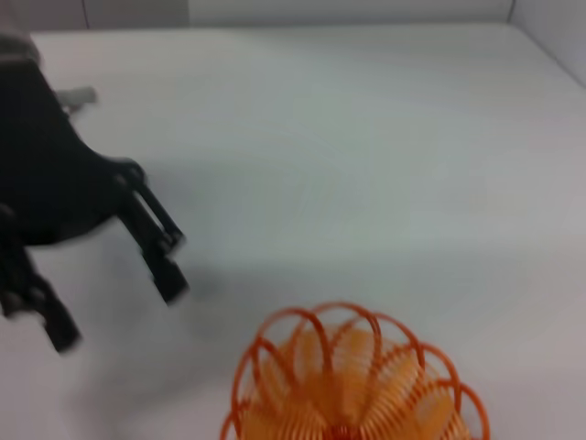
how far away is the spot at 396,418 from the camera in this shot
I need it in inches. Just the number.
11.0

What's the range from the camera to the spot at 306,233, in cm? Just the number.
39.6

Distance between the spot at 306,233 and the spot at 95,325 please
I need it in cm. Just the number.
15.1

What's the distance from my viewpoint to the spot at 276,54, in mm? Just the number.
593

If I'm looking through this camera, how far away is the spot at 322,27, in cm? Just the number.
64.8

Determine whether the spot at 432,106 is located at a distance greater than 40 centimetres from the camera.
yes

